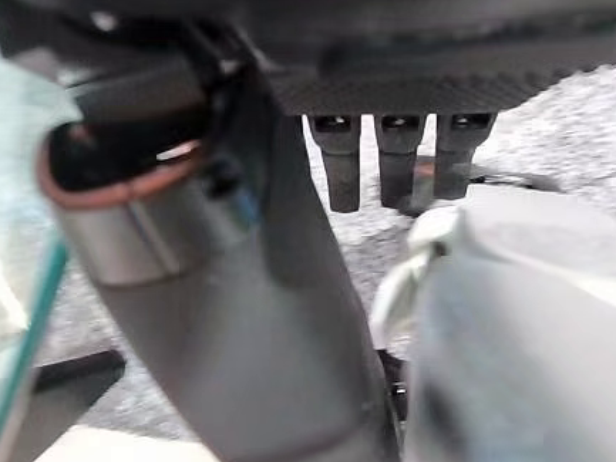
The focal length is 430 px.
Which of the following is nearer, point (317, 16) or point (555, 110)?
point (317, 16)

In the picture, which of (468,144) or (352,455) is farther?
(468,144)

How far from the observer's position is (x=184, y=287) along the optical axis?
0.216ft

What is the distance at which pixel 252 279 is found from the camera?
0.222ft

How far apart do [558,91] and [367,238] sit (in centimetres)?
25.7

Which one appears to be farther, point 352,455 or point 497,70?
point 352,455

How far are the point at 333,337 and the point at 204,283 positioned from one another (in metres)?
0.03

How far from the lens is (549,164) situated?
426 millimetres

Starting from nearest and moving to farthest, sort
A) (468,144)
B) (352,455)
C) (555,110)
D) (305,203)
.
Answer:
(305,203)
(352,455)
(468,144)
(555,110)

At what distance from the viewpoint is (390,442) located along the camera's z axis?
0.11m

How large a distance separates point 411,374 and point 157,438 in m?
0.59

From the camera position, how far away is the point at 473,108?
0.262 feet

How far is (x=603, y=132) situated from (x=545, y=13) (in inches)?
17.88

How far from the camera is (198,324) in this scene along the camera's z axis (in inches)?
2.74

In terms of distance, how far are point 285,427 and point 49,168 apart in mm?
61

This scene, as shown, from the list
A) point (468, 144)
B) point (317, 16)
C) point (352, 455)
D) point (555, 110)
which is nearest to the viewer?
point (317, 16)

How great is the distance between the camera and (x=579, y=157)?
0.42 m

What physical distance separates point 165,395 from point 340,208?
0.09 metres

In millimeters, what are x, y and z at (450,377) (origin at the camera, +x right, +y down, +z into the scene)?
(45, 46, 131)

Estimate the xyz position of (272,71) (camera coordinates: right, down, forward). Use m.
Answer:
(-0.005, -0.022, 0.061)

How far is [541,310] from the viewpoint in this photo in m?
0.15

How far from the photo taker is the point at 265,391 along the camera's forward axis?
0.08 metres

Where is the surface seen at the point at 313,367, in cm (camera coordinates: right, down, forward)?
(0.1, 2.5, 8.1)
